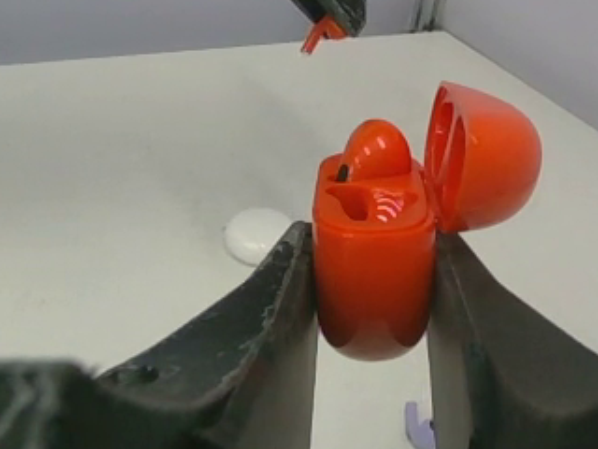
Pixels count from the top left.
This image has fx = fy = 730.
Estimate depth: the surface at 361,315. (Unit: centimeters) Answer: 11.8
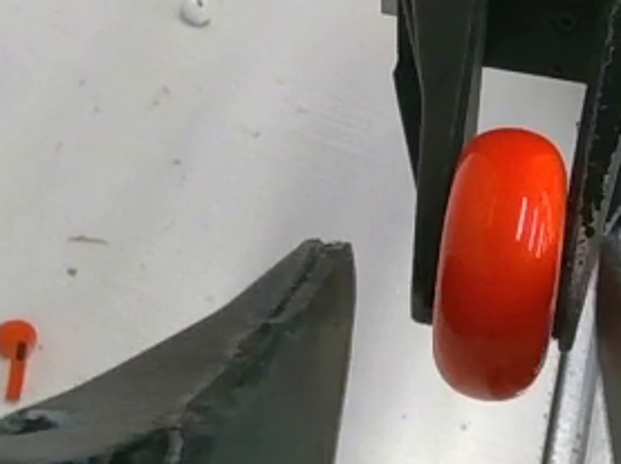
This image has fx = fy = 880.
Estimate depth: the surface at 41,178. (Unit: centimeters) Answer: 43.1
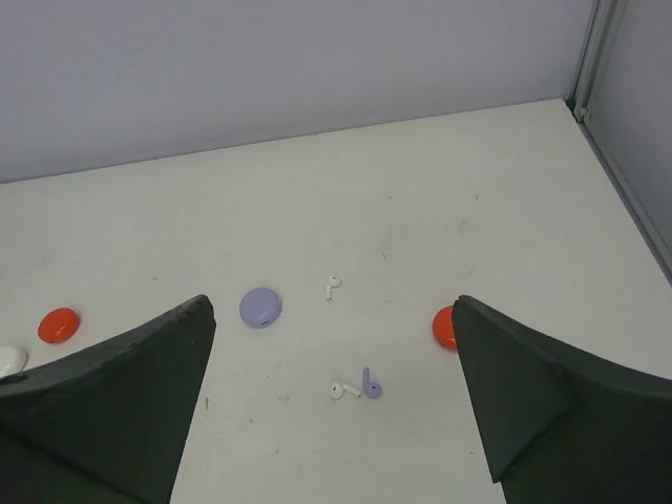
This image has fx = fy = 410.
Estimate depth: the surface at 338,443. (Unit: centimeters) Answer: 38.3
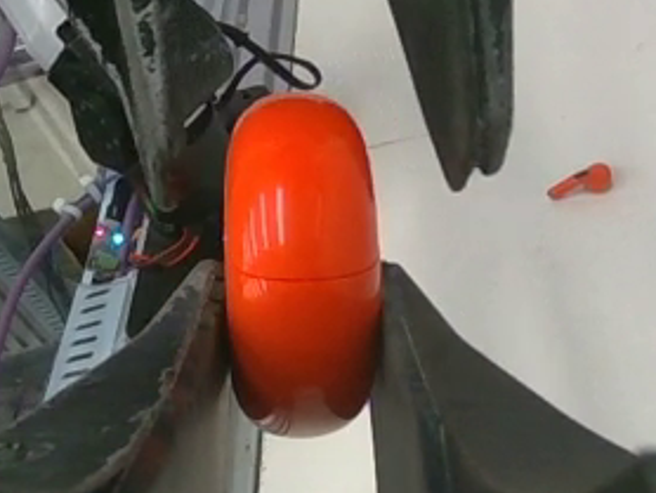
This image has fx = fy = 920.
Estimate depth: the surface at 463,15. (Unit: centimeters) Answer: 13.2
